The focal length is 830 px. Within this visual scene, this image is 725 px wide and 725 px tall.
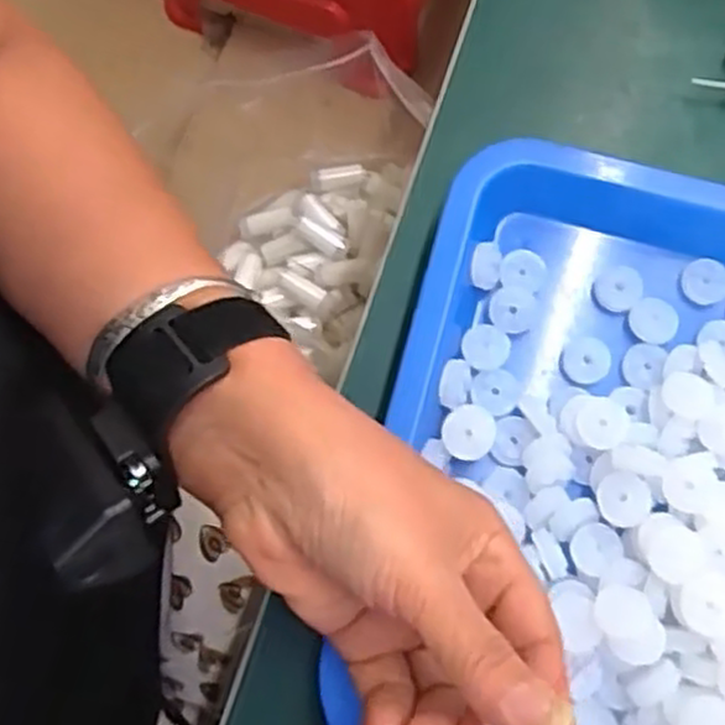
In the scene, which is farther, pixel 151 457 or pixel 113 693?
pixel 113 693

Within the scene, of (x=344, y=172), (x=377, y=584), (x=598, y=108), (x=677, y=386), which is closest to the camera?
(x=377, y=584)

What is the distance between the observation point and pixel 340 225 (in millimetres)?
727

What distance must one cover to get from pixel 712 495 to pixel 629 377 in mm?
60

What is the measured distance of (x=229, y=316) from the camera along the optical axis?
28.5 cm

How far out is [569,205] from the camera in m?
0.370

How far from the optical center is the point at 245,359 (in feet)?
0.902

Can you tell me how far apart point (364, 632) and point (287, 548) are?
0.047m

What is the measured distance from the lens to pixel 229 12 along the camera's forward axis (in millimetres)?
1212

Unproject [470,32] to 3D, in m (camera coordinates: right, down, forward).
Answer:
(0.056, -0.170, 0.412)

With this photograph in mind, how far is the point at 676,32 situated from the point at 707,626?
29.5 cm

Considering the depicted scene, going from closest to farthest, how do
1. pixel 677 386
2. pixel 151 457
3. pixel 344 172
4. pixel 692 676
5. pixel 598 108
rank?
pixel 151 457, pixel 692 676, pixel 677 386, pixel 598 108, pixel 344 172

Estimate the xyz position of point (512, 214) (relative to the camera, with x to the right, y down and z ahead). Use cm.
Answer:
(7.1, -6.9, 38.0)

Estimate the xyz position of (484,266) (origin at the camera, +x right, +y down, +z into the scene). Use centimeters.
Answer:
(5.5, -4.3, 36.6)

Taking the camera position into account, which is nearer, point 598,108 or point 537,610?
point 537,610

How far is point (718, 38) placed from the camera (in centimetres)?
40.7

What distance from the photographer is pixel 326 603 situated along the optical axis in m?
0.288

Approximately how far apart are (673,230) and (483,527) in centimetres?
17.9

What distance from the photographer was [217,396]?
0.273 meters

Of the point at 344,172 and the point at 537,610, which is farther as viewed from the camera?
the point at 344,172

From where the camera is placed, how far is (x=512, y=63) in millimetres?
418

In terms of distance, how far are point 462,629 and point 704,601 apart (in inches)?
4.44

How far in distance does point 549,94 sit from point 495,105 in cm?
2.8
